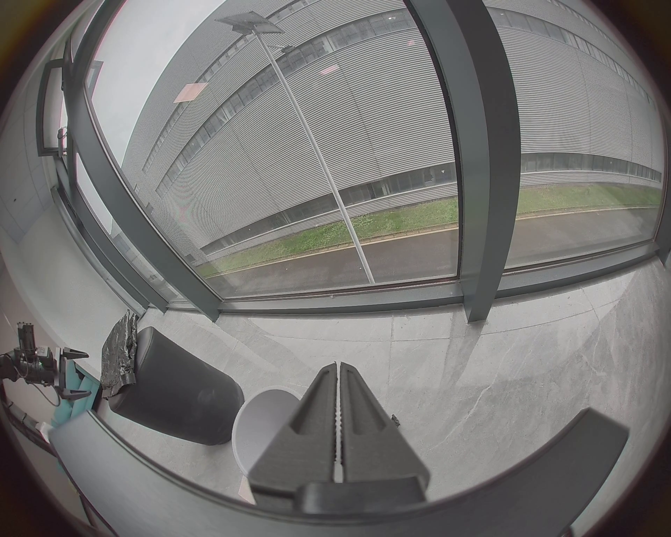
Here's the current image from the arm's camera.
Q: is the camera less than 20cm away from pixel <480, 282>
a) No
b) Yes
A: a
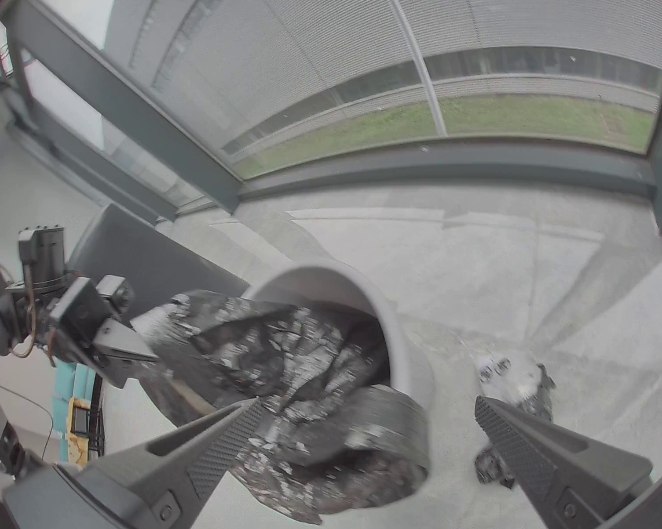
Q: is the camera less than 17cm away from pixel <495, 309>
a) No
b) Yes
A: a
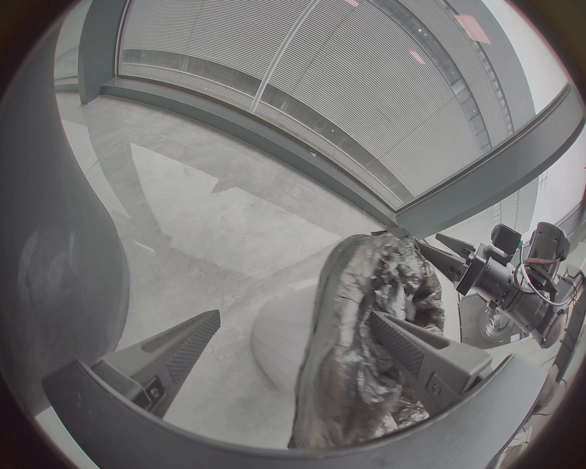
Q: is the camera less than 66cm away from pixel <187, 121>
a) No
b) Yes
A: b
